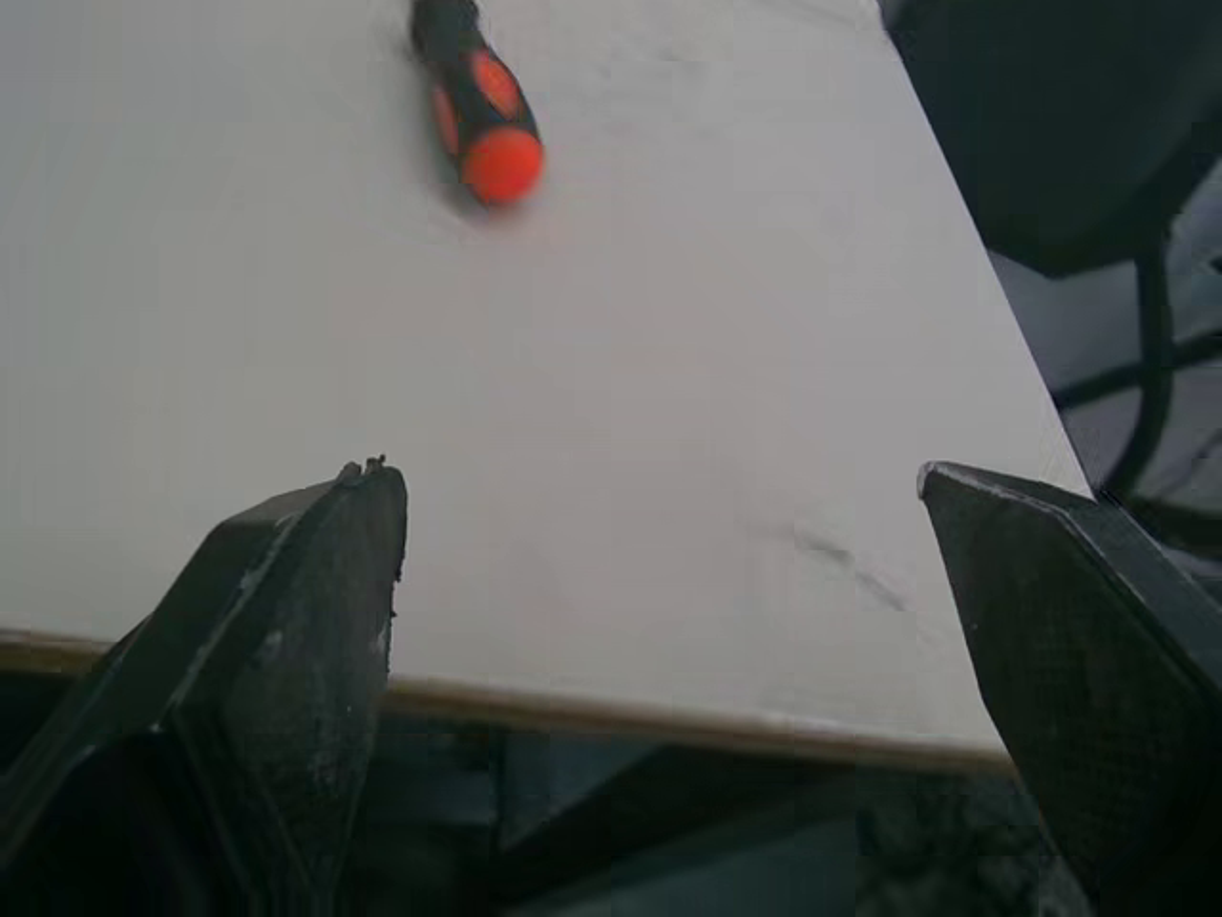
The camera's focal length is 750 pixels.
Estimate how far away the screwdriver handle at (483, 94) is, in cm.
23.3
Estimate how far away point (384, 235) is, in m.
0.209
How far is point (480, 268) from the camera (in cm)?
21.2
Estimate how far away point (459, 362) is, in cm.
18.9
